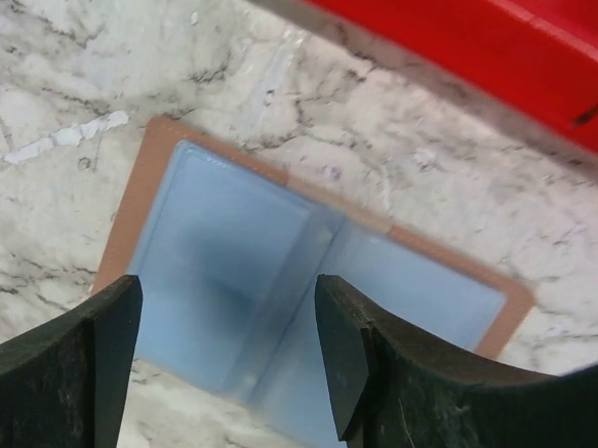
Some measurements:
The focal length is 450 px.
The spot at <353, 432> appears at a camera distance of 10.6 centimeters.
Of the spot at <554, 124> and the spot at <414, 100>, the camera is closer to the spot at <554, 124>.
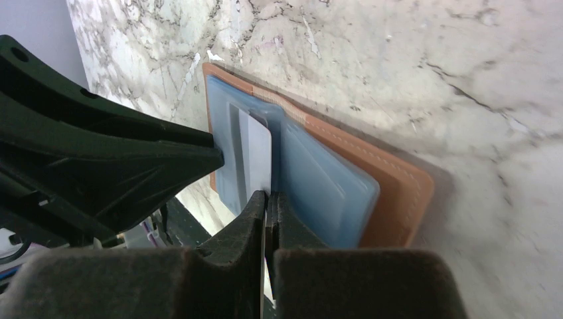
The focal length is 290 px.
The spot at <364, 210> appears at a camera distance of 11.3 centimeters.
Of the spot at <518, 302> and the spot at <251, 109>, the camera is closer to the spot at <518, 302>.
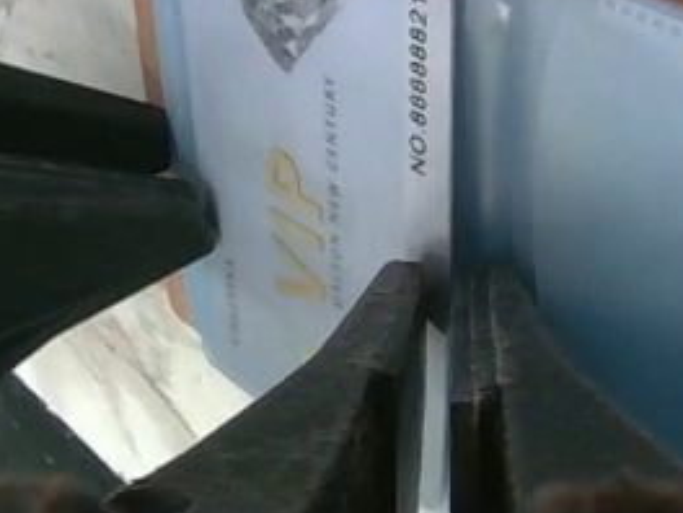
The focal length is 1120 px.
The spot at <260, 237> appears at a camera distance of 18.3 centimeters.
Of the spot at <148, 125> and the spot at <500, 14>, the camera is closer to the spot at <500, 14>.
